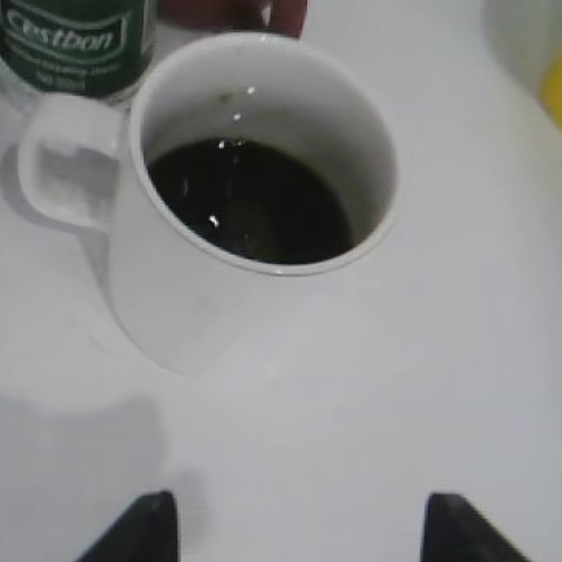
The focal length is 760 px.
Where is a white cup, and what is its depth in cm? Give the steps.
Pixel: (198, 304)
Edge pixels: (147, 77), (309, 295)
Size in the image = sqrt((309 - 147)^2 + (295 - 77)^2) = 272 px
Physical size ≈ 7.9 cm
Distance from the camera = focal length * physical size / size in the image = 760 * 7.9 / 272 = 22.1 cm
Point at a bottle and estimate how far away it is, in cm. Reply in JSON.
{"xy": [82, 47], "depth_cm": 26.0}
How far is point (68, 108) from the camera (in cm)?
22.8
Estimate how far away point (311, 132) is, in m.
0.26
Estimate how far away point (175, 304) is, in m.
0.24
